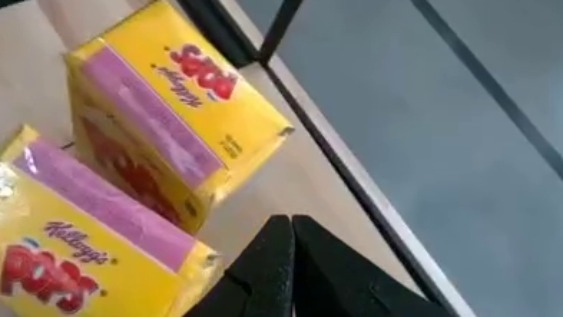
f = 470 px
### For the point at x=470, y=135 and the point at x=300, y=129, how much farther from the camera is the first, in m? Roughly is fine.
1.25

### How far off is the point at x=218, y=106 from whoever took this picture, in m? Roughly is fine.
0.15

### What's the straight distance from the point at x=133, y=240 over to the point at x=470, y=135, in m? Roughly is fine.
1.57

### Let me know the depth of the point at x=118, y=205. In m, please. Roughly is fine.
0.14

### Looking at this photo, would you say the point at x=25, y=230 is nearer to the camera than the point at x=353, y=177?
Yep

### Camera distance of the point at x=133, y=240, in m? Roughly is fine.
0.13

### Between the point at x=300, y=129 and the point at x=353, y=177, what's the distance, in m? Roughly is fine.
0.06

